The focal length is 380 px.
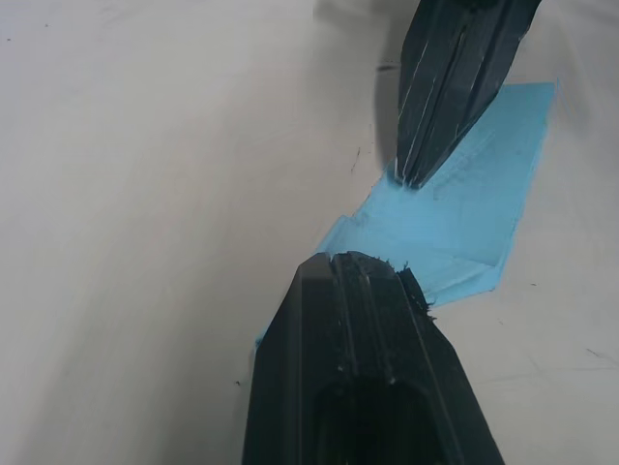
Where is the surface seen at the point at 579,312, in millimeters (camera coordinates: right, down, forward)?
(75, 22, 105)

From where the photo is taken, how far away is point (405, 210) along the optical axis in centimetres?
11.8

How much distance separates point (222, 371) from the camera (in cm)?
9.8

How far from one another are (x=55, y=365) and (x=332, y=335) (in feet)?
0.280

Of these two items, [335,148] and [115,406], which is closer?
[115,406]

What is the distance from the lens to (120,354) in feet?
0.337

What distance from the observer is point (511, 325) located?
3.96 inches

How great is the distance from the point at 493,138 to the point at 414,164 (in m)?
0.037

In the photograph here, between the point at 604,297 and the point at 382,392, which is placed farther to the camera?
the point at 604,297

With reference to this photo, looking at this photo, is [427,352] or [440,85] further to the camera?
[440,85]

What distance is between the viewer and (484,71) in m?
0.109

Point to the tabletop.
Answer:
(145,194)

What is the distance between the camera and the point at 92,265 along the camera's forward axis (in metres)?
0.117

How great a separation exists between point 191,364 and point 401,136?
3.50 inches

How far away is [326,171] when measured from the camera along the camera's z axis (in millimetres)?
129

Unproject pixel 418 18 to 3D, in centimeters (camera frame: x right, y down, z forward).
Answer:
(3.3, -6.6, 11.7)

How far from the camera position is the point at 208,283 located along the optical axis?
111mm

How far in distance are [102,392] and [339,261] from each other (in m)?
0.072
